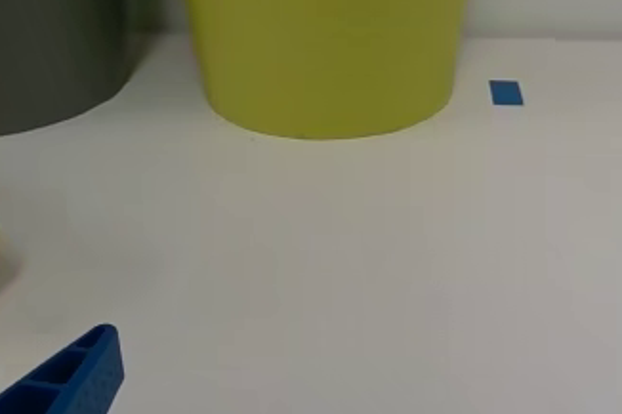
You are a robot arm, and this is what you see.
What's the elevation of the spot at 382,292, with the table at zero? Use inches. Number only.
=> 0.0
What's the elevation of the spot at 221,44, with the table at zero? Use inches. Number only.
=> 1.9
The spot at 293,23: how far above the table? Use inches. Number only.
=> 2.7
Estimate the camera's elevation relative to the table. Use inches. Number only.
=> 7.6
